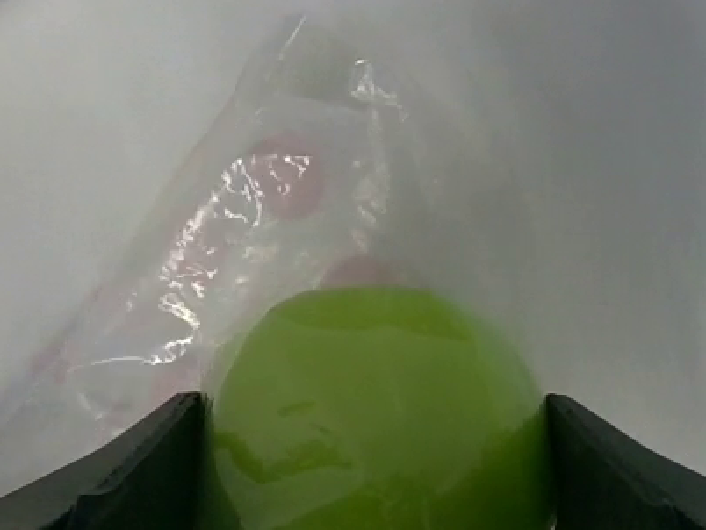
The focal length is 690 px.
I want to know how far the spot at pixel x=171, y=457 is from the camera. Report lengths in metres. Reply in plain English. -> The depth of the spot at pixel x=171, y=457 is 0.118 metres.
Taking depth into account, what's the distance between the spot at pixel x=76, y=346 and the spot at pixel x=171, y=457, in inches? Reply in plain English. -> The spot at pixel x=171, y=457 lies at a distance from the spot at pixel x=76, y=346 of about 6.3 inches.
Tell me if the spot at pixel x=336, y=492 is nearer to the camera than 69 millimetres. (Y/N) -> N
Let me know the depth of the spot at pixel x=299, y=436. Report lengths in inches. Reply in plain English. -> The spot at pixel x=299, y=436 appears at a camera distance of 4.7 inches.
